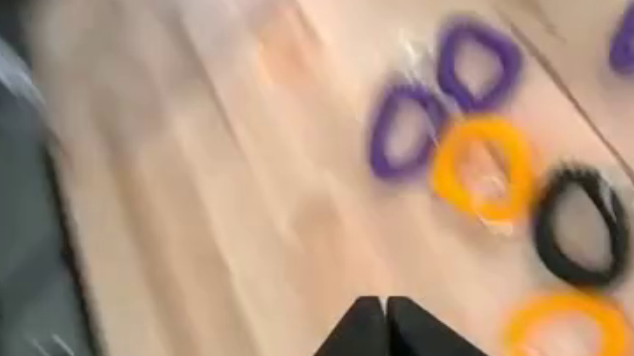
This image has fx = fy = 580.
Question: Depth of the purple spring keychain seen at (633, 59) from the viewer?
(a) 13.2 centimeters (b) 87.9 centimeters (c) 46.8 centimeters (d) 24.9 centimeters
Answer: d

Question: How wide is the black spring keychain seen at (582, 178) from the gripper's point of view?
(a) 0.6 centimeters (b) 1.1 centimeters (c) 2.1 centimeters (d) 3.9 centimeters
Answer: d

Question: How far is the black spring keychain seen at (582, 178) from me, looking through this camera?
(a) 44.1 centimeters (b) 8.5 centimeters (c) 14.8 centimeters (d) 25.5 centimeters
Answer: d

